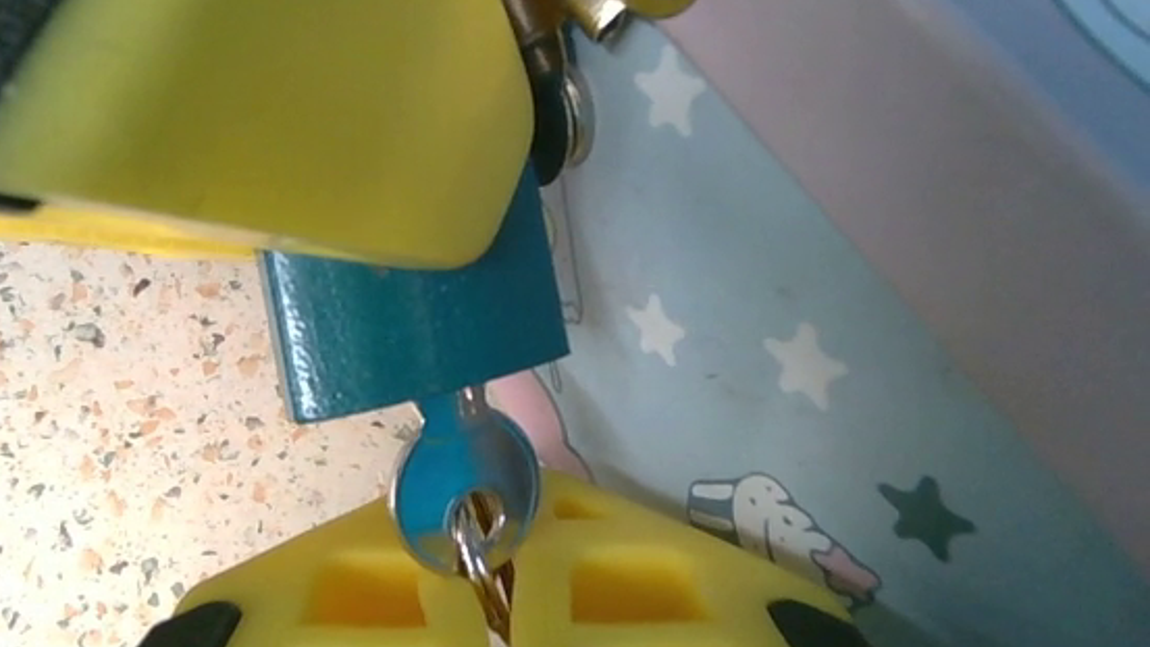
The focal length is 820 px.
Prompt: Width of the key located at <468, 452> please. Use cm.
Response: Looks like 1.3 centimetres.

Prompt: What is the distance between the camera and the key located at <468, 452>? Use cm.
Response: It's about 6.9 centimetres away.

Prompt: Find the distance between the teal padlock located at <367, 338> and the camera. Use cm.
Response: Roughly 6.3 centimetres.

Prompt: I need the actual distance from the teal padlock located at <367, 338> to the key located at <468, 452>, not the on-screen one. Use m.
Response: Roughly 0.015 metres in a straight line.

